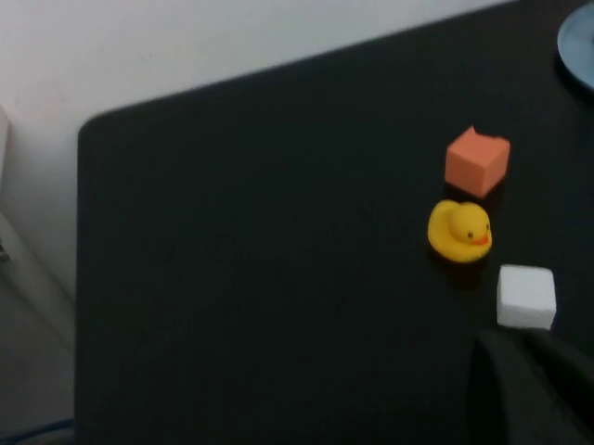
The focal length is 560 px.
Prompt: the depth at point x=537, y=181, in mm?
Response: Approx. 495 mm.

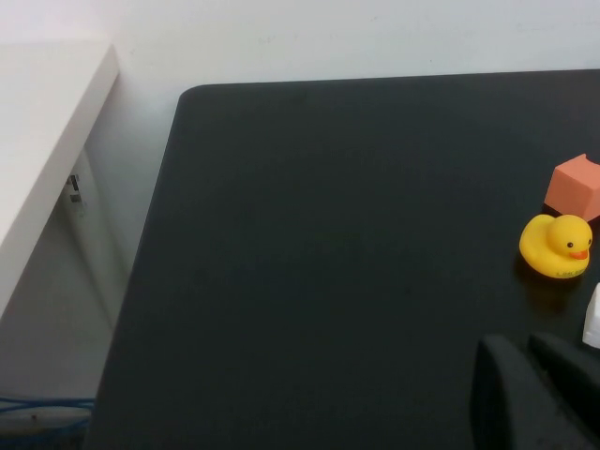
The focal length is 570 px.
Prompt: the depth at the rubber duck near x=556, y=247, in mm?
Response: Approx. 407 mm.

